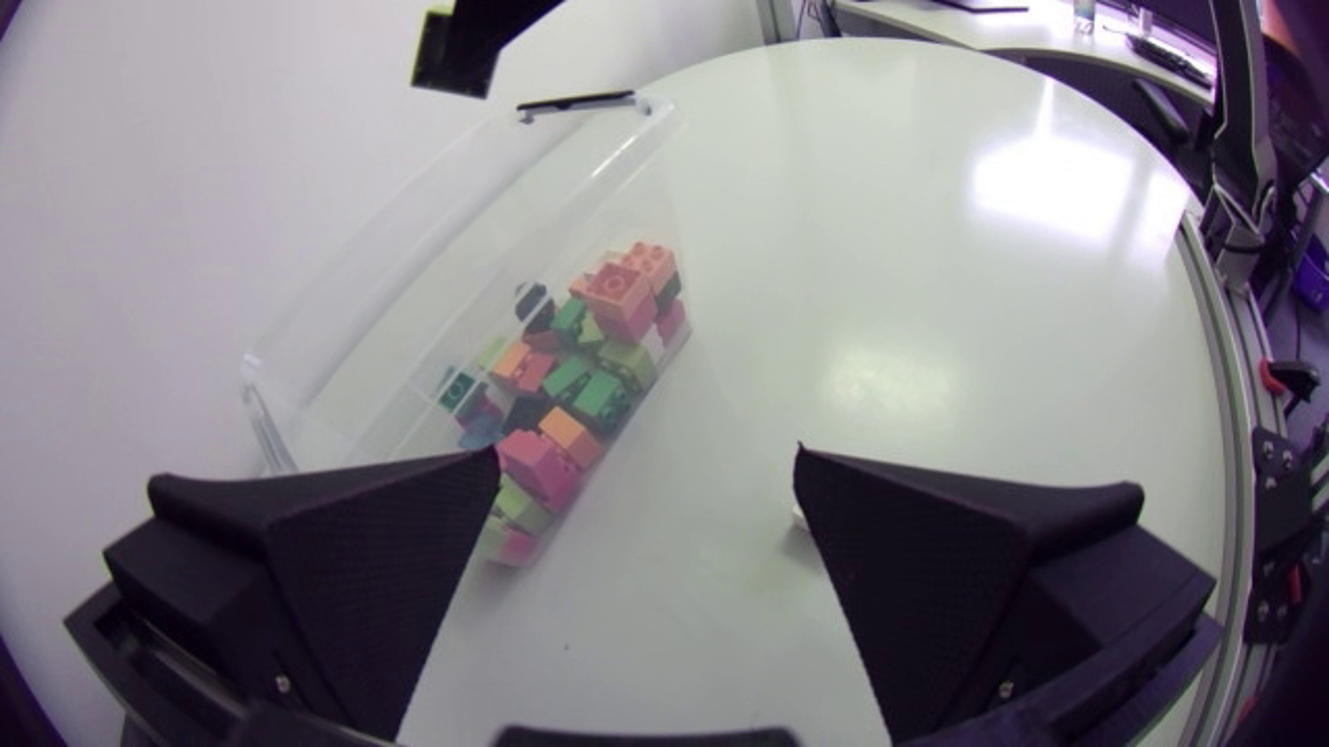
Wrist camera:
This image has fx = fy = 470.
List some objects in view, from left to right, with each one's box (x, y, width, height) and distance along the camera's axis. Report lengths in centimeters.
- clear plastic bin: [241, 95, 448, 469], 18.4 cm
- colorful toy building block: [438, 371, 38, 42], 18.5 cm
- colorful toy building block: [490, 342, 42, 44], 20.9 cm
- colorful toy building block: [494, 475, 58, 60], 24.3 cm
- colorful toy building block: [496, 430, 83, 83], 24.7 cm
- colorful toy building block: [503, 396, 49, 40], 23.1 cm
- colorful toy building block: [515, 353, 44, 43], 22.9 cm
- colorful toy building block: [540, 407, 64, 62], 26.5 cm
- colorful toy building block: [542, 355, 52, 48], 25.5 cm
- colorful toy building block: [550, 299, 38, 48], 23.7 cm
- colorful toy building block: [571, 369, 60, 65], 29.5 cm
- colorful toy building block: [577, 313, 29, 40], 25.9 cm
- colorful toy building block: [584, 261, 70, 67], 26.8 cm
- colorful toy building block: [594, 297, 62, 45], 29.5 cm
- colorful toy building block: [598, 340, 58, 52], 31.3 cm
- colorful toy building block: [619, 243, 58, 52], 29.9 cm
- colorful toy building block: [656, 299, 29, 45], 33.9 cm

